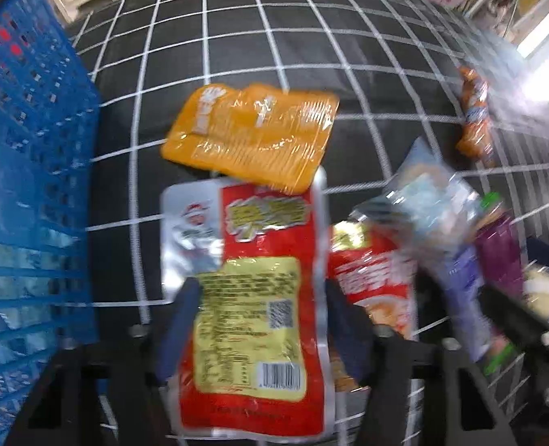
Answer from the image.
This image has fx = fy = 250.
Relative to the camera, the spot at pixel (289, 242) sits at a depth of 12 centimetres.
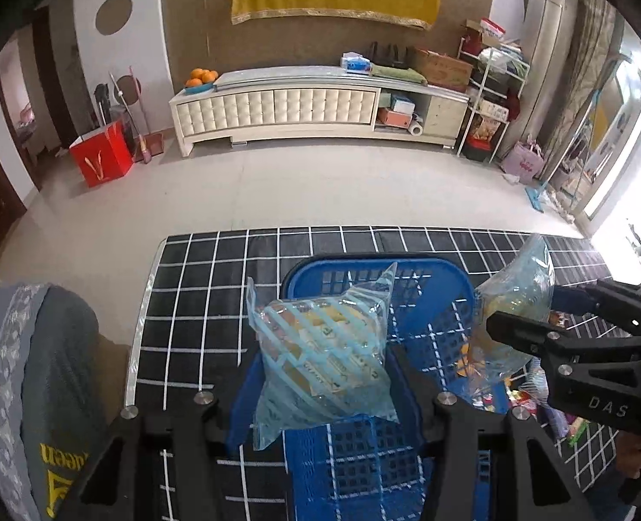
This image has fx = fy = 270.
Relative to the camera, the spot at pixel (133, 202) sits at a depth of 112 centimetres.
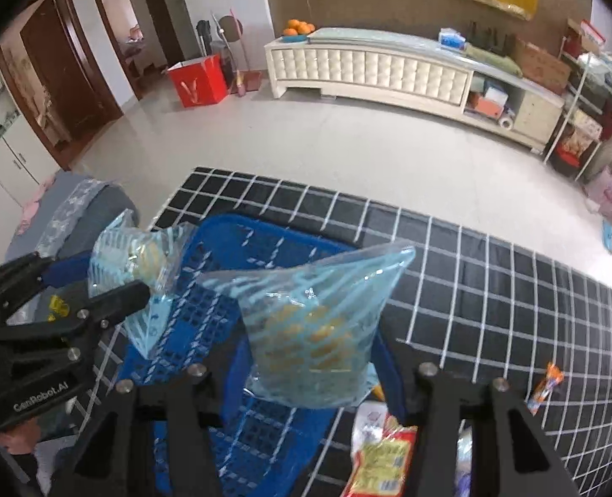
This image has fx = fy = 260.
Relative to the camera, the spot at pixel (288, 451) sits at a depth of 20 centimetres.
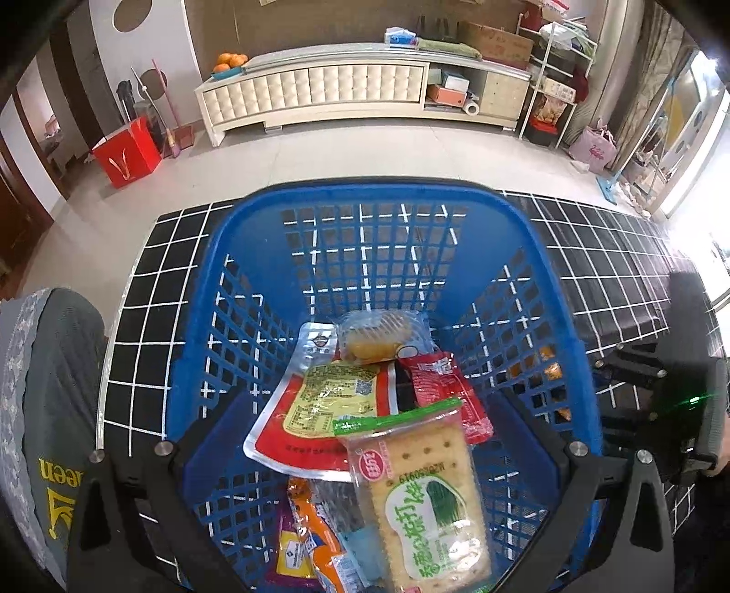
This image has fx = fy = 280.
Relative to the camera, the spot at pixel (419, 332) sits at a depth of 19 centimetres.
